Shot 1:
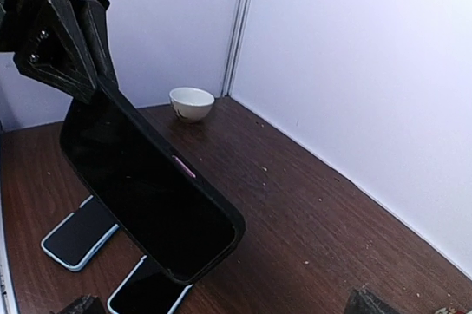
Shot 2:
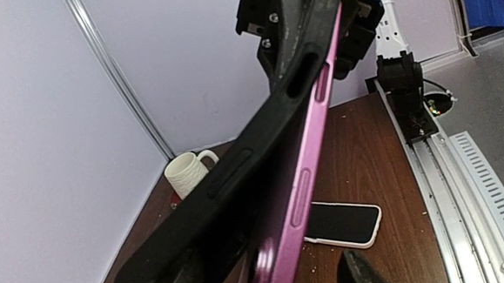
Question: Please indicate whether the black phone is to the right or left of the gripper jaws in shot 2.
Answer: right

